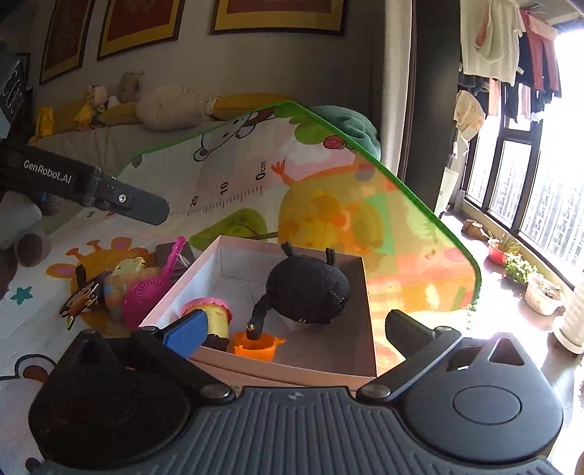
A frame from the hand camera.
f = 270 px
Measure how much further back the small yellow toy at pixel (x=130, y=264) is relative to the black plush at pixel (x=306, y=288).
78 mm
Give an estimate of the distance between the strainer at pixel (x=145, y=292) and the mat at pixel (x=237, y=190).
337 mm
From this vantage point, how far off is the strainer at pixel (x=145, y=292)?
270 mm
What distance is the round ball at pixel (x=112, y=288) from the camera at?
289 mm
